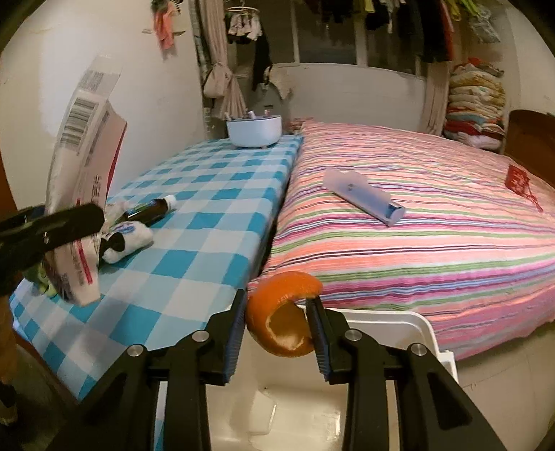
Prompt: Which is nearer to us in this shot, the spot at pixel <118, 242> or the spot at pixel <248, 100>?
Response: spot at pixel <118, 242>

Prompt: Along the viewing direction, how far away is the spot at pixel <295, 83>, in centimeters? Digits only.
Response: 225.3

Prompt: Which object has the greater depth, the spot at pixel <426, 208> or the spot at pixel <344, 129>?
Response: spot at pixel <344, 129>

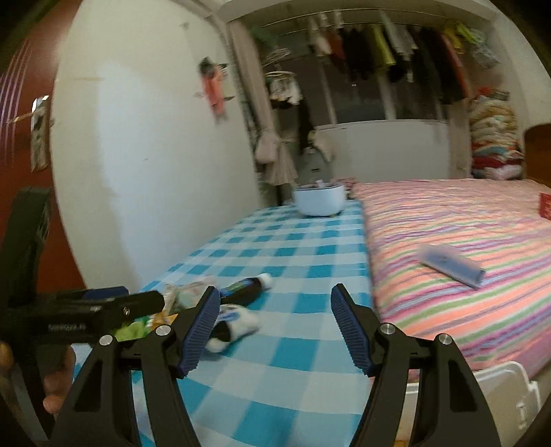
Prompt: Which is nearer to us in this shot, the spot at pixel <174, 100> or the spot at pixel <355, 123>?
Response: spot at pixel <174, 100>

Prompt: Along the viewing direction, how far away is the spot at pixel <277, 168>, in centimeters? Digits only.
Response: 185.0

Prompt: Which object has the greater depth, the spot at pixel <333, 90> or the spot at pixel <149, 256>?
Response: spot at pixel <333, 90>

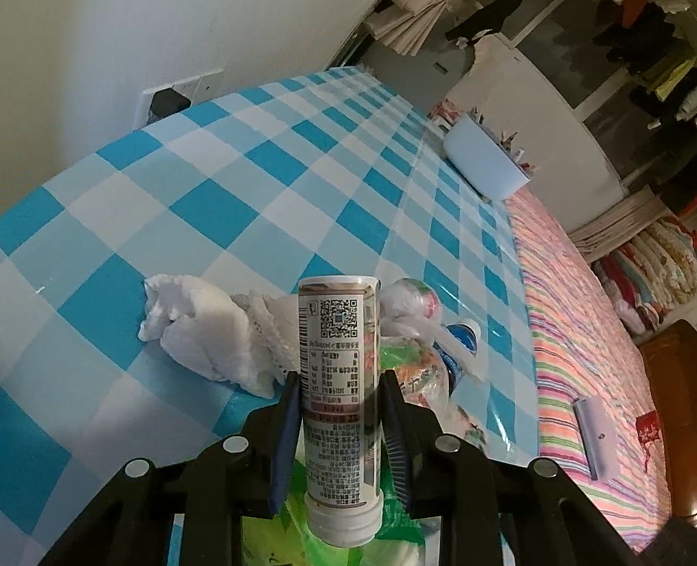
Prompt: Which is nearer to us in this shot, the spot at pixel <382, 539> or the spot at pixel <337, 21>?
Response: spot at pixel <382, 539>

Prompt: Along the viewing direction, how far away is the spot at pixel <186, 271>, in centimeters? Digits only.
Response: 19.8

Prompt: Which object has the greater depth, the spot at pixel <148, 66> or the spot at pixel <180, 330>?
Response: spot at pixel <148, 66>

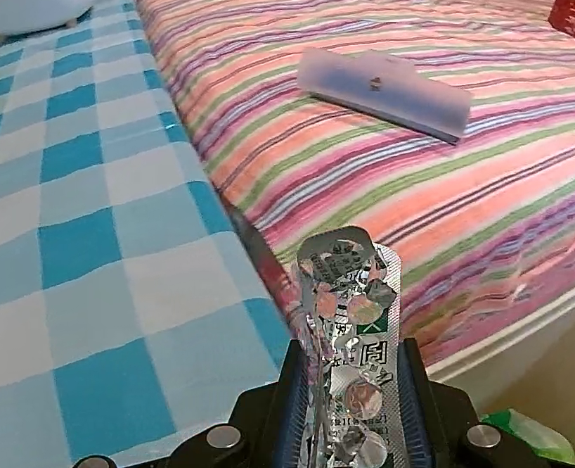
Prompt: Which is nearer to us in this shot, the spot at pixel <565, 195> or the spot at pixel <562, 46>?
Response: spot at pixel <565, 195>

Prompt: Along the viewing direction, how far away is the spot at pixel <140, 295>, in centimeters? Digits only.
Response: 23.5

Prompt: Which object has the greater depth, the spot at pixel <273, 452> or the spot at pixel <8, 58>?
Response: spot at pixel <8, 58>

